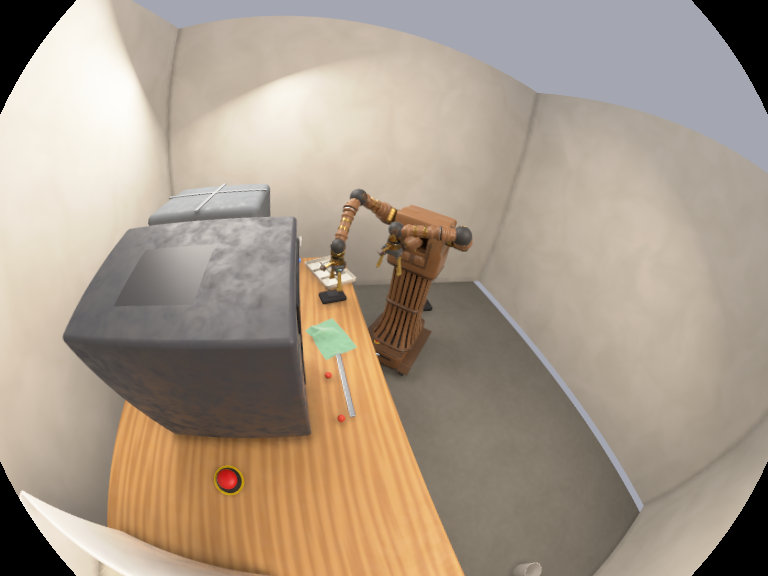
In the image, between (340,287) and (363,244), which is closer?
(340,287)

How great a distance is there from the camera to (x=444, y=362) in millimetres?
2031

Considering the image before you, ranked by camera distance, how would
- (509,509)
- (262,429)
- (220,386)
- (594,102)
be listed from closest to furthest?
1. (220,386)
2. (262,429)
3. (509,509)
4. (594,102)

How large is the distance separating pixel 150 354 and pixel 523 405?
2.274 m

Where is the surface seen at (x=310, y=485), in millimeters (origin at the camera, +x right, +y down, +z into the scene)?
(-223, 598, 584)

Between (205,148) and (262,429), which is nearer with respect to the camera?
(262,429)

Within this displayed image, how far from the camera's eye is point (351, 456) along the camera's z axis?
0.693 meters

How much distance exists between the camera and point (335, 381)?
36.65 inches

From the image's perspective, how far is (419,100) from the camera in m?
1.752

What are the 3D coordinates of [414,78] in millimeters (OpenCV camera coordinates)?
(256, -1761, 1615)

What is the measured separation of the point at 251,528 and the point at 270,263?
0.749 metres

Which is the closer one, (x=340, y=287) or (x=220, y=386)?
(x=220, y=386)

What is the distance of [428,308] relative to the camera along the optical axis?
2.541m

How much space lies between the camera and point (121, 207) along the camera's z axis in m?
0.894

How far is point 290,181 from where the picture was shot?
189.7 centimetres

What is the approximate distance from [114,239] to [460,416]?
101.09 inches

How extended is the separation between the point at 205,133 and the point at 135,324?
1.979 m

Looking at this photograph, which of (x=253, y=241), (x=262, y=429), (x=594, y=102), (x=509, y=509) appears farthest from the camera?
(x=594, y=102)

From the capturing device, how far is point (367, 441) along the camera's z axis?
748mm

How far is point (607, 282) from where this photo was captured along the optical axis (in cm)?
156.1

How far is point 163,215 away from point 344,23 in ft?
6.204

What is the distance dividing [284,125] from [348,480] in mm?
2212

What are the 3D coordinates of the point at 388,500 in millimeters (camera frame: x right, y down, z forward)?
(14, 646, 583)
